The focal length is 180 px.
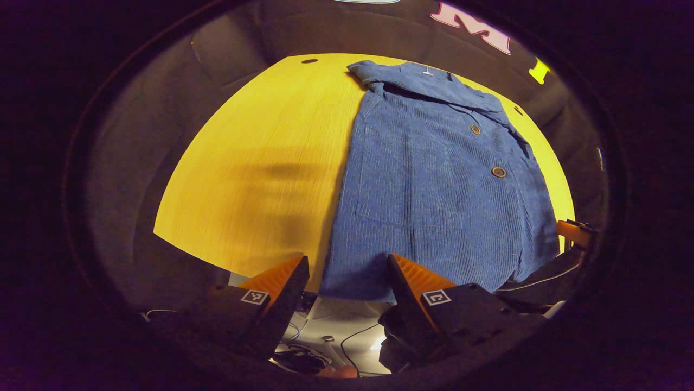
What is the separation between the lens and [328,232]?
15.9cm

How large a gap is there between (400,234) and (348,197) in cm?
6.5

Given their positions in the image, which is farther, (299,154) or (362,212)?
(299,154)

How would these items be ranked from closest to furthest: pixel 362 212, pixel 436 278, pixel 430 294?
pixel 430 294, pixel 436 278, pixel 362 212

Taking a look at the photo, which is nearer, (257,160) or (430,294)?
(430,294)

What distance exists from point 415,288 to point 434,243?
7.5 centimetres

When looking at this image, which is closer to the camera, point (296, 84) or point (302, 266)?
point (302, 266)

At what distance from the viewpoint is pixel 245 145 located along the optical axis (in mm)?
211

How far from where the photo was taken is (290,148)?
20.5cm

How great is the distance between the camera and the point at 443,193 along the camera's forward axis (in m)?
0.172

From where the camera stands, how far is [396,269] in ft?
0.382

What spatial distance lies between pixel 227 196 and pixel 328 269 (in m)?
0.152

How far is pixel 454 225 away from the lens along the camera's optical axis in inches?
6.05

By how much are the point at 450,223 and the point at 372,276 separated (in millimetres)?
99

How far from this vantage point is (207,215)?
16.2cm

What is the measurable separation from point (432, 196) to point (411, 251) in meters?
0.070

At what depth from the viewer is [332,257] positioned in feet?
0.472

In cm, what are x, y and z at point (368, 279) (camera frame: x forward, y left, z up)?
(13.6, -1.8, -7.9)

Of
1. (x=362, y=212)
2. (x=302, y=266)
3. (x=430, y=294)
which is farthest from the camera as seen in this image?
(x=362, y=212)

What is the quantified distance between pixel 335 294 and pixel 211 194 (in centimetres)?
20.0

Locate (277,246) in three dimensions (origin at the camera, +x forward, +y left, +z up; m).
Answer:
(0.151, 0.067, -0.052)

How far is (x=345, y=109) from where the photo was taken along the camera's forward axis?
0.239m

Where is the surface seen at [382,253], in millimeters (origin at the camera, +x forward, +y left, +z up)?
(147, -31, -56)
